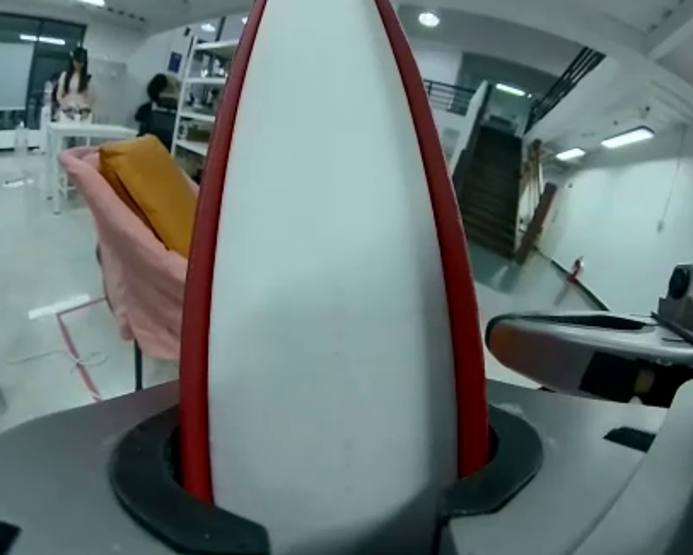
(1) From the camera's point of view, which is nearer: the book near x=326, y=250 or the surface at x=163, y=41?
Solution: The book near x=326, y=250.
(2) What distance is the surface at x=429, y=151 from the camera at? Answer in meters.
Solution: 0.076 m.
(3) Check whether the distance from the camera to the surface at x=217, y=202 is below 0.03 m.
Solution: No.
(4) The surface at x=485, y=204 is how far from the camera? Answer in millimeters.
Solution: 4130 mm.
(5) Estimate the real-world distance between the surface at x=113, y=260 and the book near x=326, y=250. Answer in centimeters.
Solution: 69.4 cm.
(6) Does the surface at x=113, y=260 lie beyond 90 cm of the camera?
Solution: No.
